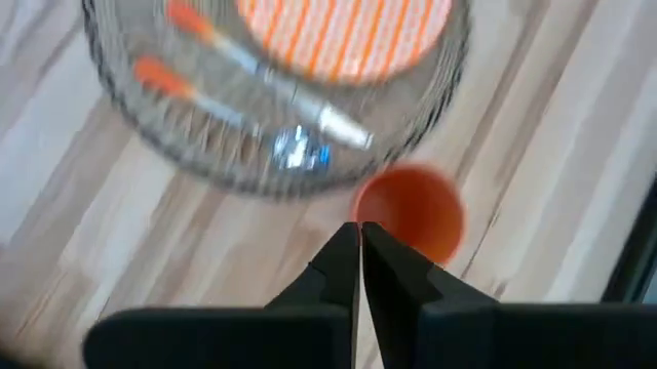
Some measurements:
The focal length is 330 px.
<question>Who is nearer to the camera, point (51, 60) or point (318, 261)? Answer in a sentence.</question>
<answer>Point (318, 261) is closer.</answer>
<question>What's the distance to point (372, 88) from the camera position? (in centimetres) Answer in a sentence.</question>
<answer>It's 34.8 cm away.</answer>
<question>point (304, 107) further than 80 cm from cam
Yes or no?</question>
<answer>no</answer>
<question>Distance from camera: which is greater, point (409, 264) or point (75, 159)? Tell me briefly.</question>
<answer>Point (75, 159), I'd say.</answer>
<question>What's the straight distance from point (318, 261) over to point (75, 159)? (in centimetres) Tell me briefly.</question>
<answer>Estimated: 37.6 cm.</answer>
